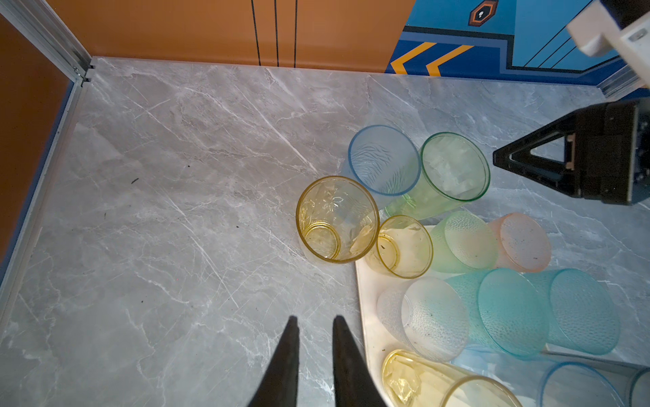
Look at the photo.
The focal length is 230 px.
fingers to the blue frosted tumbler at (508, 320) forward along the gripper's axis = 92 millimeters
the blue frosted tumbler at (508, 320) left-right relation to gripper = Right
